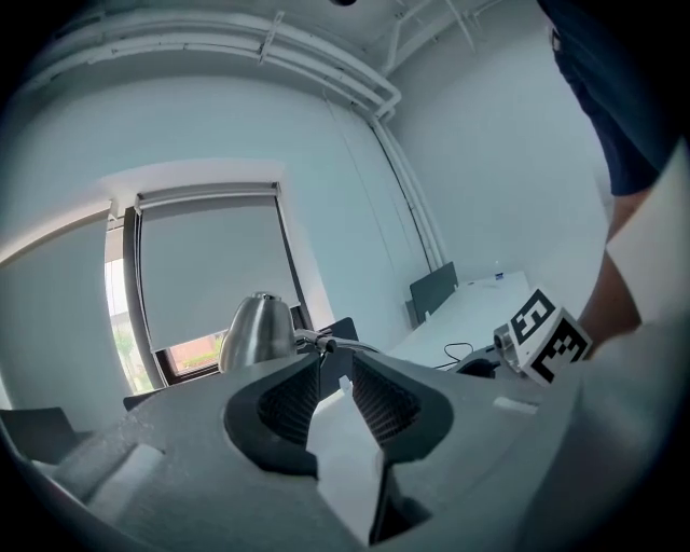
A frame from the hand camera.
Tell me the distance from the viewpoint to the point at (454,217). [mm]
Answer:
approx. 1305 millimeters
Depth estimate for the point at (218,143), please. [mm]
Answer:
approx. 502 millimeters
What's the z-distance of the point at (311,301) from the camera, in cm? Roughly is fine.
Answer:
approx. 79 centimeters
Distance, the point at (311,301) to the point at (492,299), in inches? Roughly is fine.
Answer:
approx. 43 inches
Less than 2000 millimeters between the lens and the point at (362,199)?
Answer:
yes
